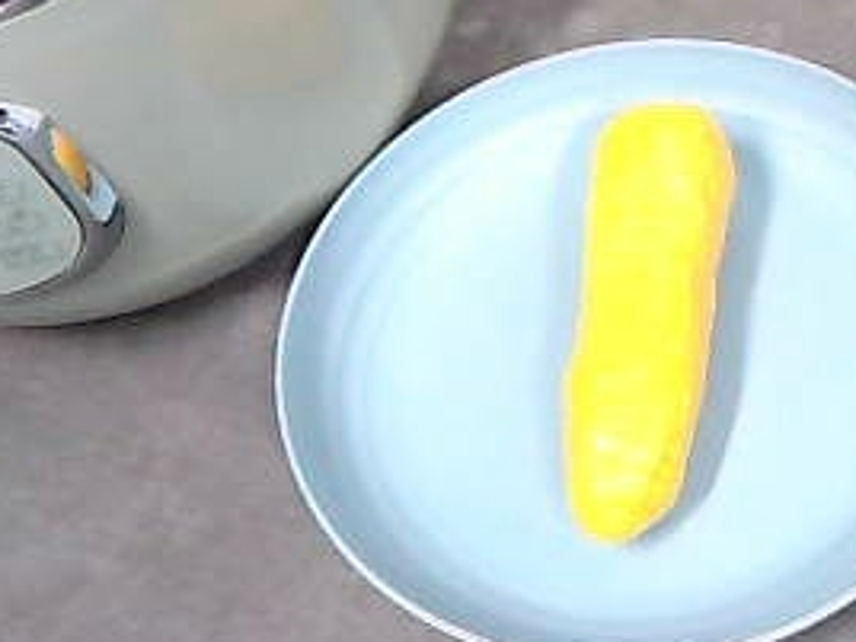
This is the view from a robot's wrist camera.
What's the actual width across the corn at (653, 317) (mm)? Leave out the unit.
36
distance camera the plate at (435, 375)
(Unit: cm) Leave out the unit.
41.6
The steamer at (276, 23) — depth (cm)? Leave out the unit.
37.7
